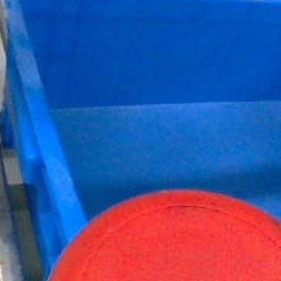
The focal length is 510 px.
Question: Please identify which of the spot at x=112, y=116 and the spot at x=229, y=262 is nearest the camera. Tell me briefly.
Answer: Going with the spot at x=229, y=262.

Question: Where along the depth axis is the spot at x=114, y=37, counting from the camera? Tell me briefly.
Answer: Roughly 540 millimeters from the viewpoint.

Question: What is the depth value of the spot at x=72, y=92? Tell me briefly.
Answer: Roughly 573 millimeters from the viewpoint.

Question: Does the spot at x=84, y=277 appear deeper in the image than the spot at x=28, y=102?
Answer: no

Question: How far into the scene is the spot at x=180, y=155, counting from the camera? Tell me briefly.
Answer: It's about 605 millimeters away.

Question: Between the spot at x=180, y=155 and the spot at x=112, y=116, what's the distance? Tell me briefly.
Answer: Around 94 millimeters.

